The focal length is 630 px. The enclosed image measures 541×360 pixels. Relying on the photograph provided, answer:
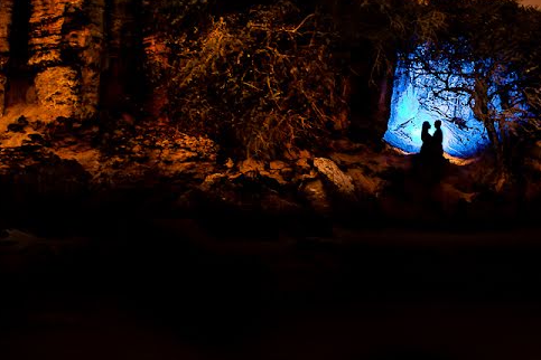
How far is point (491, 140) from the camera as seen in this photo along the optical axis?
19.6 metres

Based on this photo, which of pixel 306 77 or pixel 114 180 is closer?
pixel 114 180

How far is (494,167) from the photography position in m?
19.2

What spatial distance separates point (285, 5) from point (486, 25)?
6700 mm

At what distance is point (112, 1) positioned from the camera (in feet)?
58.3

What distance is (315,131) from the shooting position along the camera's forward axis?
18.5 meters

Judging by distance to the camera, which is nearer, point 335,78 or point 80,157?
point 80,157

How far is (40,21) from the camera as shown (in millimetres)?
16674

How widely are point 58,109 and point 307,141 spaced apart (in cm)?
697

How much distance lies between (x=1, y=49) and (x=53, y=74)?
1684mm

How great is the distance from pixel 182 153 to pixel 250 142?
6.22 ft

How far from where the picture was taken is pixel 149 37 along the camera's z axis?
710 inches

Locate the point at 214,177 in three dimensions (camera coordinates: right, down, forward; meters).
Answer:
(-1.44, -0.07, 15.92)

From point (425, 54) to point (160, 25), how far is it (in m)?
8.30

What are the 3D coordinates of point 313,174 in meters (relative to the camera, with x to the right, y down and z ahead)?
(1.09, -0.12, 16.81)

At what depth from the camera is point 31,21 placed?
16.8m

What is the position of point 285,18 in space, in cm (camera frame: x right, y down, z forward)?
(38, -468, 1868)

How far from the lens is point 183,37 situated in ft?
58.9

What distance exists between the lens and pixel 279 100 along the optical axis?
17.5 m

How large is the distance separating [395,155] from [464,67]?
4.09 metres
